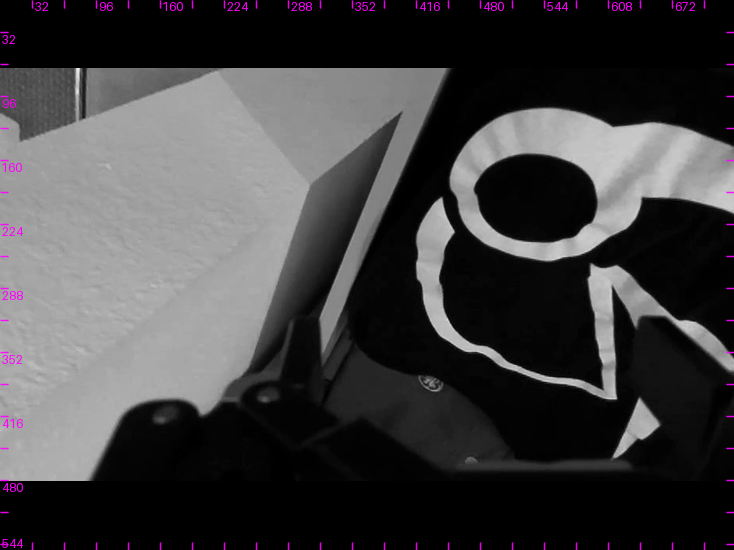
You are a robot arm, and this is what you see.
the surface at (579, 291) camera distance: 29.6 cm.
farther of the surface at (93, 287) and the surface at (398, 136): The surface at (398, 136).
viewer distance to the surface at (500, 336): 32.8 cm.
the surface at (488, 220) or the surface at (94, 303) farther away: The surface at (488, 220).
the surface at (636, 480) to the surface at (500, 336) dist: 23.7 cm.
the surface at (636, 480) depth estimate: 9.3 cm.
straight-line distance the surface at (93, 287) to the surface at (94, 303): 0.9 cm.
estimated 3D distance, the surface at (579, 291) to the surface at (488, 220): 6.0 cm.
